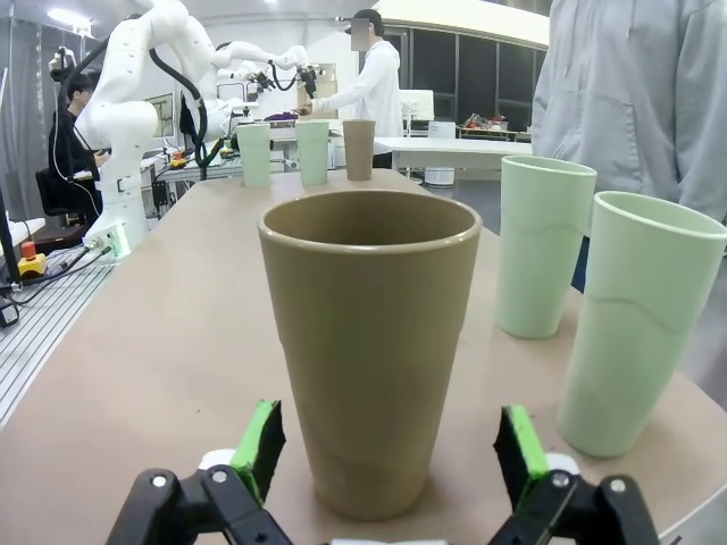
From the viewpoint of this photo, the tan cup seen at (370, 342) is 13.3 centimetres away.
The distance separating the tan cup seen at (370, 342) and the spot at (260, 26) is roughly 535.3 centimetres.
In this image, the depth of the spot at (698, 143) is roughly 46.1 centimetres.
